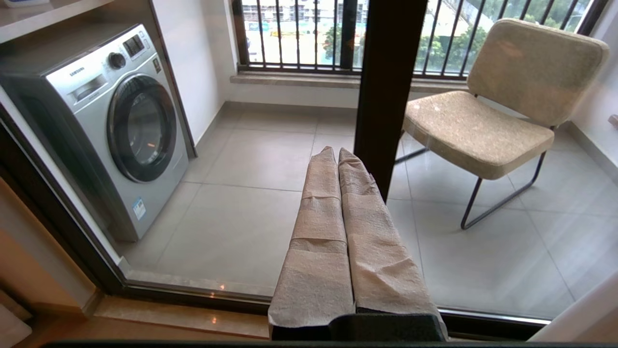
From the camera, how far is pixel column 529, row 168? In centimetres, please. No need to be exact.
179 cm

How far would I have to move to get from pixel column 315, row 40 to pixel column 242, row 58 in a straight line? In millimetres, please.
516 mm

